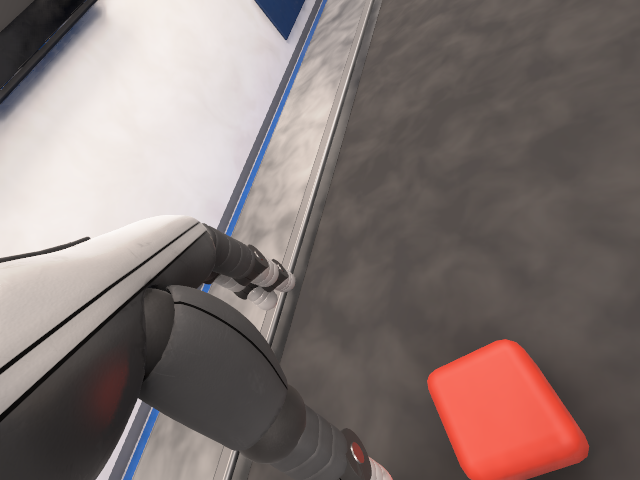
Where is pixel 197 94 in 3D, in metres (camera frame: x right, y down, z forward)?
(-0.894, -1.061, 2.425)

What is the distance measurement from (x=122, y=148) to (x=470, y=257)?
2.230 meters

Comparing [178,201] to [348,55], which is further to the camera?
[178,201]

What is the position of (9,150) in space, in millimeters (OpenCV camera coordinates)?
(-1499, -432, 1605)

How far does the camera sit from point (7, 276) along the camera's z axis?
0.187 ft

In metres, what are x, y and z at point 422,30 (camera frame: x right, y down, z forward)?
(0.158, -0.322, 0.511)

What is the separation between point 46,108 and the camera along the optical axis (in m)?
1.734

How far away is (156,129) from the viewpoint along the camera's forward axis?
7.106 feet

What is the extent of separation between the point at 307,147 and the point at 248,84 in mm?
2576

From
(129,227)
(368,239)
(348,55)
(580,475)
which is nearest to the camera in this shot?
(129,227)

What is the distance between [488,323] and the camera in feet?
0.823

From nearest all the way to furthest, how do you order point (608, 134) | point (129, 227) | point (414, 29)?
point (129, 227), point (608, 134), point (414, 29)

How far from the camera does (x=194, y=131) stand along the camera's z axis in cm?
237.5

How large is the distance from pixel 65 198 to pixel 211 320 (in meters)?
2.142

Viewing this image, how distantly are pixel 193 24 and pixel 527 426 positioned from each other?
9.963ft

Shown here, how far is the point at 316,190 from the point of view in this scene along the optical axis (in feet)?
1.534

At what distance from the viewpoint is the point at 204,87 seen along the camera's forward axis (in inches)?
97.52

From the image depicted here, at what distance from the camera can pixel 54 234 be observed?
1703mm

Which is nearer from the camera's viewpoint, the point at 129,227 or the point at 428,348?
the point at 129,227

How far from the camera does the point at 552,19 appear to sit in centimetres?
35.9

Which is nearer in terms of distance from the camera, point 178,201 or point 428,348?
point 428,348

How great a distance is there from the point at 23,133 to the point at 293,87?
1.683 m

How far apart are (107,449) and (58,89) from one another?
235.4 cm
